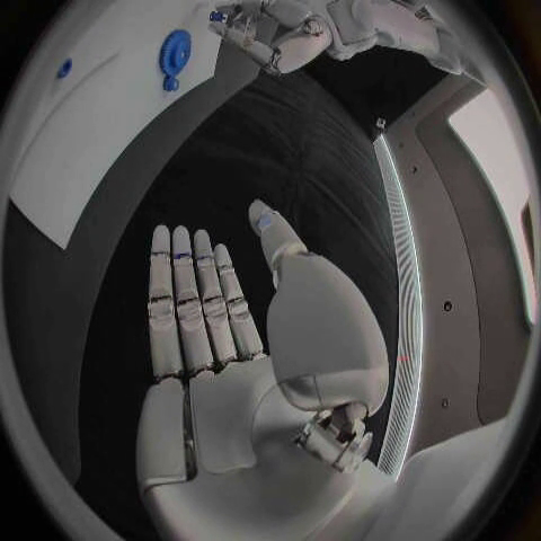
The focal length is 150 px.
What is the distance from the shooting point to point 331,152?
45.78 inches

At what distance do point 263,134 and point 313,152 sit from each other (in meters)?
0.44

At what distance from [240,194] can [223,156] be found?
22.2cm

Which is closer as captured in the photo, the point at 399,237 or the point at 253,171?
the point at 253,171

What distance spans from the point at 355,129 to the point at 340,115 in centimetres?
34.8

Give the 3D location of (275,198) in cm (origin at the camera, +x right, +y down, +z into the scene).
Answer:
(5.3, -30.7, 78.3)

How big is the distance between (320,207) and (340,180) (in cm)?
44.3

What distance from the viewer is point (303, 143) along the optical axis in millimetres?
1010

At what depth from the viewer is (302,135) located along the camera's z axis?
1.03 metres

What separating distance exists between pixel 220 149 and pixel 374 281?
1.32m

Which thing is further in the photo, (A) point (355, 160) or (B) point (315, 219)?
(A) point (355, 160)

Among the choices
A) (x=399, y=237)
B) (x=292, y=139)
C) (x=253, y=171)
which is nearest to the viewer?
(x=253, y=171)

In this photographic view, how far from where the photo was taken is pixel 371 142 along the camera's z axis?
2010 millimetres

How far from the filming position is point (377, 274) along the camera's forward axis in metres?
1.06

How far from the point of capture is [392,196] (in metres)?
1.55

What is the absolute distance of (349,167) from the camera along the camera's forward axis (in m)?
1.26

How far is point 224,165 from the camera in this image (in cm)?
70.3

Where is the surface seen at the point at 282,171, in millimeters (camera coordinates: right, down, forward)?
(100, -478, 846)

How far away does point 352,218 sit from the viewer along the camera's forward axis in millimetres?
1054

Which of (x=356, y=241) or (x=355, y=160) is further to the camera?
(x=355, y=160)

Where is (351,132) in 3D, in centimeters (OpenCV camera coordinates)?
(120.1, -155.1, 159.3)

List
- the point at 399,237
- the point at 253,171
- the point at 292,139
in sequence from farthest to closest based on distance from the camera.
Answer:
the point at 399,237, the point at 292,139, the point at 253,171

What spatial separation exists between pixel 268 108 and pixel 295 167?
0.53m
